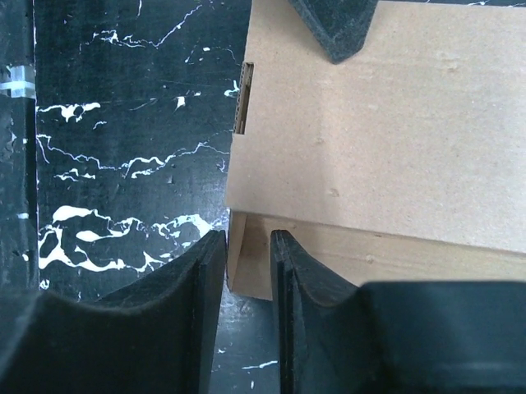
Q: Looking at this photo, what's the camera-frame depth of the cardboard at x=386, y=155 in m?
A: approximately 0.124 m
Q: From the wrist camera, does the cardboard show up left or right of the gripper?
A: right
